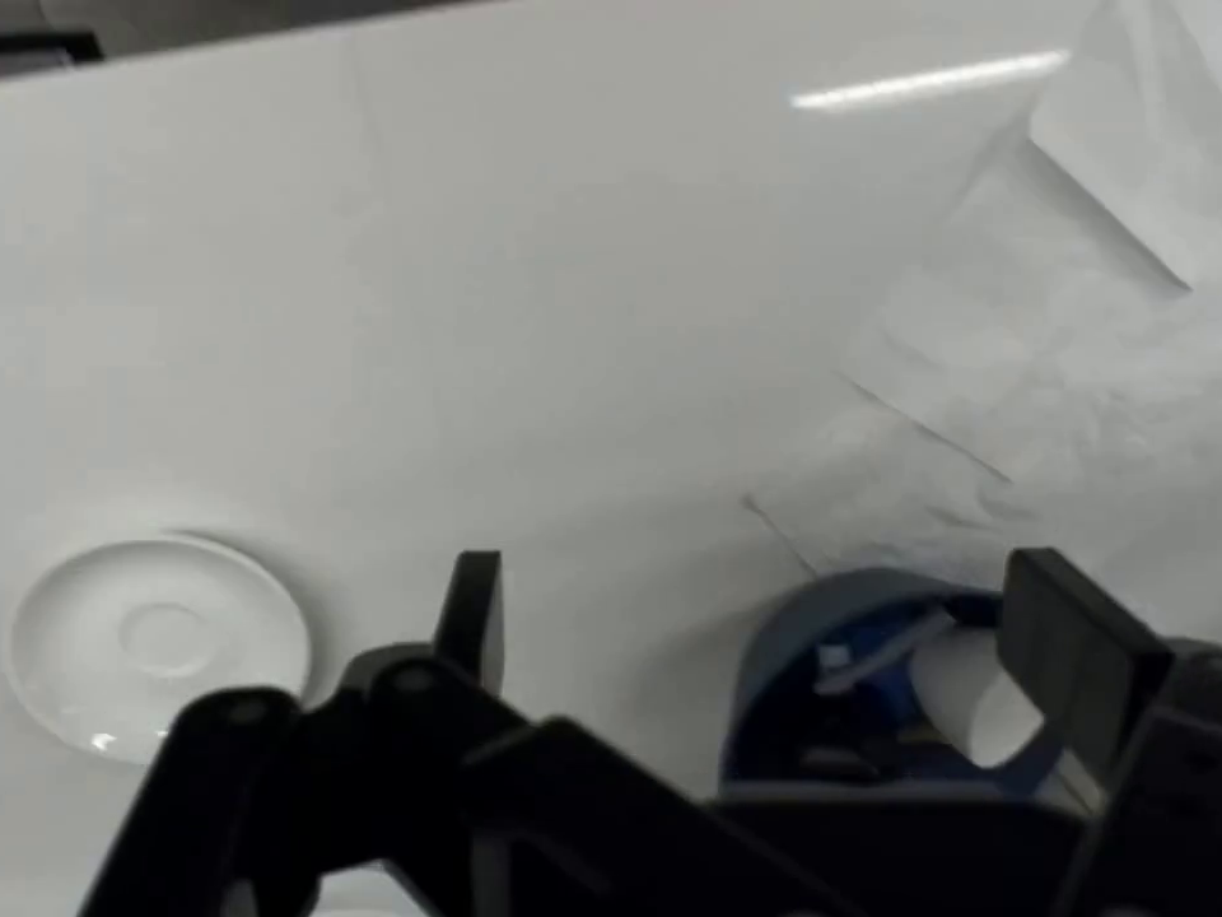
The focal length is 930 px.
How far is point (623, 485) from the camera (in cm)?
42.3
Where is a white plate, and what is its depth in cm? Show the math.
Pixel: (159, 622)
Edges: (20, 699), (279, 582)
Apparent size = sqrt((279 - 20)**2 + (699 - 582)**2) = 284 px
Physical size ~ 11.9 cm
Distance from the camera = focal length * physical size / apparent size = 930 * 11.9 / 284 = 39.0 cm
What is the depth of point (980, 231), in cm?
40.7
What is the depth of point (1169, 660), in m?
0.12
